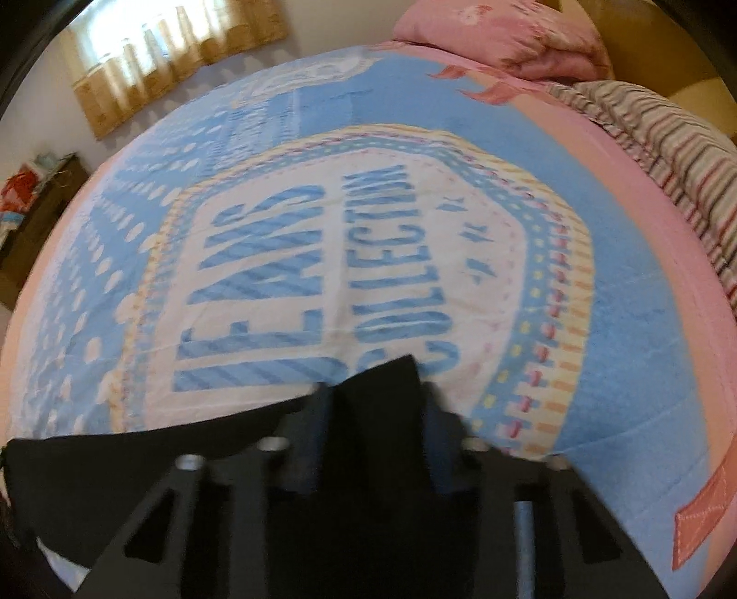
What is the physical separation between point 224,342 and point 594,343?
0.204 metres

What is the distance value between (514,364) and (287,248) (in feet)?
0.482

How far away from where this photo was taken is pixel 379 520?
0.096 meters

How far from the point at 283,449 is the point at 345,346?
0.066 metres

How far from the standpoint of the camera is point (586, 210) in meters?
0.151

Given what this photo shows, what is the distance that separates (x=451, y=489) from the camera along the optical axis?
0.064 metres

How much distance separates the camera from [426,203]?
17.2cm

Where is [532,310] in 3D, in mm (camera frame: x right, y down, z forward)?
(83, -3, 129)

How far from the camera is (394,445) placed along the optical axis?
11.1 centimetres

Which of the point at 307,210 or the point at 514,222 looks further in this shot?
the point at 307,210

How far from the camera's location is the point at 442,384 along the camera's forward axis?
0.399 ft

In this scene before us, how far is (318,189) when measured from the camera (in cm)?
19.6

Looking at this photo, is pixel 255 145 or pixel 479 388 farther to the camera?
pixel 255 145

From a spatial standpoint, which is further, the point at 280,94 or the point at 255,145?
the point at 280,94

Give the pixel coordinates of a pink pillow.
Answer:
(501,36)

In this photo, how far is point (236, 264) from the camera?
17.3 centimetres

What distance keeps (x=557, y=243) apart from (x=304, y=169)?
202 millimetres

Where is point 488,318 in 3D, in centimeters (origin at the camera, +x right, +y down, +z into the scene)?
(5.7, 0.1, 13.2)
